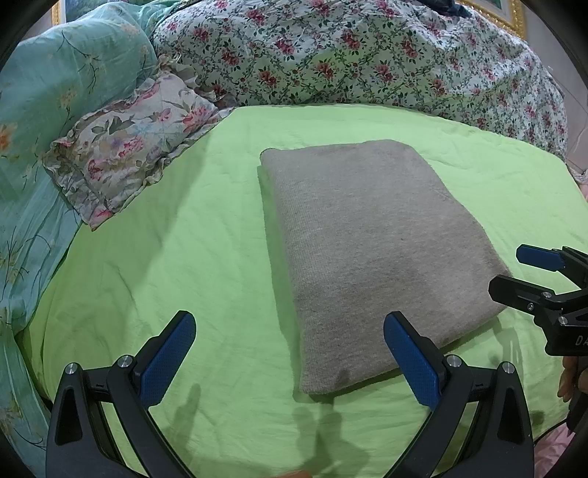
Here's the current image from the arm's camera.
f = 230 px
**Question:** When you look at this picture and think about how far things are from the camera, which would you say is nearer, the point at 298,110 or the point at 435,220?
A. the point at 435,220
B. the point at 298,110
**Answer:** A

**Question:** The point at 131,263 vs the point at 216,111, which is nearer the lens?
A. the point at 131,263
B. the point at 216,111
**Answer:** A

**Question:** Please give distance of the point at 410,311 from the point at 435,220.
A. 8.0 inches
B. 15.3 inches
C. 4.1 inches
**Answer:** C

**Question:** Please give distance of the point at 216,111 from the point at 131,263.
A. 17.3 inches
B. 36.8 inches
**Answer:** A

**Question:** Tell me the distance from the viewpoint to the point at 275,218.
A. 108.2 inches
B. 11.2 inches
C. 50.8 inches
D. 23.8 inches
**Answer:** B

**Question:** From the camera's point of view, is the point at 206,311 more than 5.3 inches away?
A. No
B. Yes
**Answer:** B

